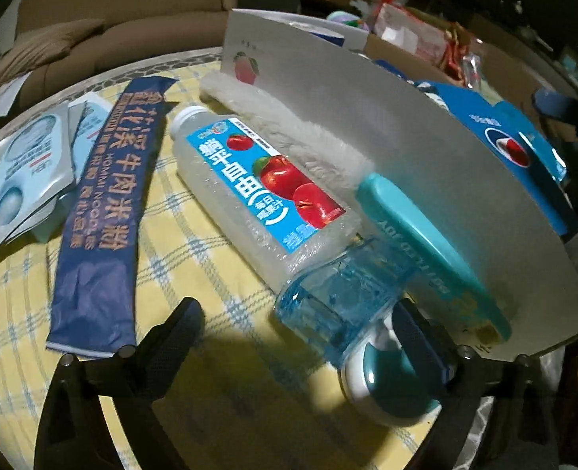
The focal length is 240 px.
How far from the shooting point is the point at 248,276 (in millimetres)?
143

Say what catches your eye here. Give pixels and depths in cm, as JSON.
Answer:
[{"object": "apple drink bottle", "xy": [259, 186], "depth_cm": 13.0}, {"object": "teal-handled fluffy brush", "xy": [417, 235], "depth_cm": 11.1}, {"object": "dark blue noodle packet", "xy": [104, 223], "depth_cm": 12.4}, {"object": "cardboard box wall", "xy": [437, 174], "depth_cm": 10.5}]

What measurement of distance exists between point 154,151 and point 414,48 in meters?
0.477

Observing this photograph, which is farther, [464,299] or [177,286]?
[177,286]

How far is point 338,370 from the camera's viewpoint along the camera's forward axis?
0.123m

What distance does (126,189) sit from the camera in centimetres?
13.7

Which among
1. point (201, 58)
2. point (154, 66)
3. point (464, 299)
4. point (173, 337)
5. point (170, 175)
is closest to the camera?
point (173, 337)

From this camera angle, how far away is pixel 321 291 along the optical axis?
0.103 metres

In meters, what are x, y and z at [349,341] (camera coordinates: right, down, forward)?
(0.024, 0.043, 0.091)

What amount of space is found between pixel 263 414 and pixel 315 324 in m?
0.062

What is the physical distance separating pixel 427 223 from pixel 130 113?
0.238 metres

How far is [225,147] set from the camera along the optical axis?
143mm

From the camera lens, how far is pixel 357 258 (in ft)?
0.396

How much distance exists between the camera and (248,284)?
14.1cm

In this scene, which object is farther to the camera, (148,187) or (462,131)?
(148,187)

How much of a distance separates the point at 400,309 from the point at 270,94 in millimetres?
188

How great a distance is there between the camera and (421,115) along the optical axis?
98 mm

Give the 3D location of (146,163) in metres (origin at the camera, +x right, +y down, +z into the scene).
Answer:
(-0.104, -0.052, 0.151)
